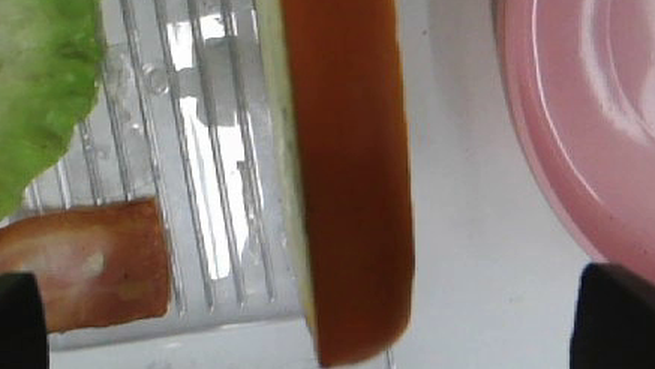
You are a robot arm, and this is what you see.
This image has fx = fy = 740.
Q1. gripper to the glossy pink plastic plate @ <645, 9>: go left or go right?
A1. Right.

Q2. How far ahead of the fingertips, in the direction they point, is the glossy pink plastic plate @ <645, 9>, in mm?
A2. Approx. 140 millimeters.

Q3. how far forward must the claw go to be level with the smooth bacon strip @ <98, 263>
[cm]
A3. Approx. 12.6 centimeters.

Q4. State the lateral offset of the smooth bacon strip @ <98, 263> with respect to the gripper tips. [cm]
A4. Left: 7.2 centimeters.

